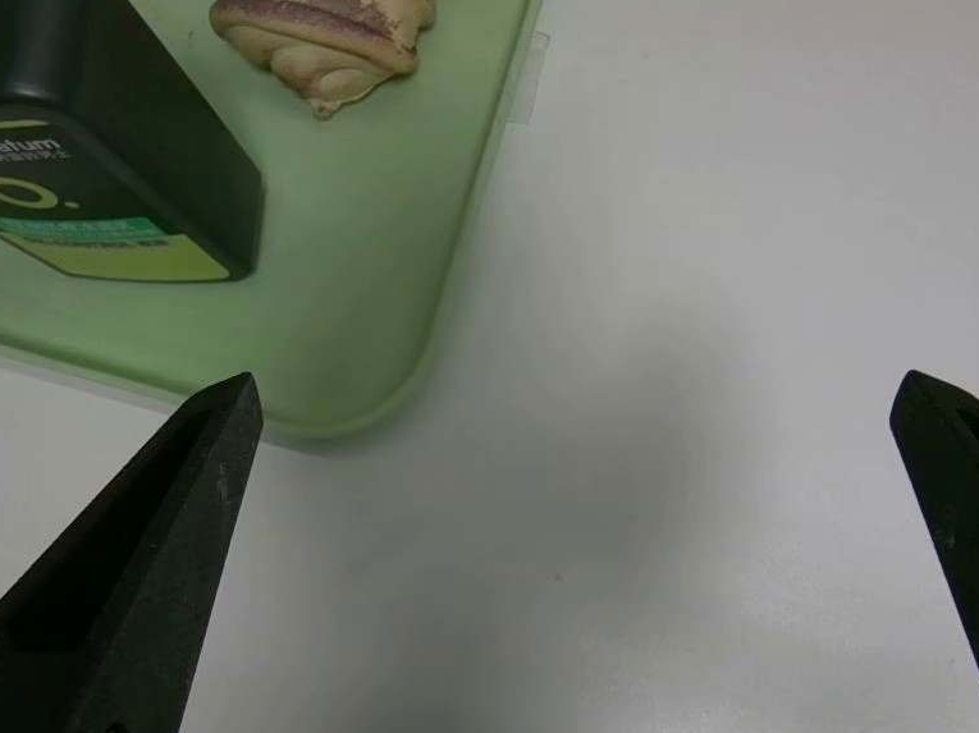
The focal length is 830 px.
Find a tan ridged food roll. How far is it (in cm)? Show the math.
Location: (326, 24)
Edge pixels: (232, 44), (415, 44)
Apparent size = 415 - 232 = 183 px
Physical size: about 5.1 cm
Distance from the camera = focal length * physical size / apparent size = 830 * 5.1 / 183 = 23.1 cm
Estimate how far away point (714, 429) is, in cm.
23.1
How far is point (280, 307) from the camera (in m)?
0.245
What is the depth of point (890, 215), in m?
0.236
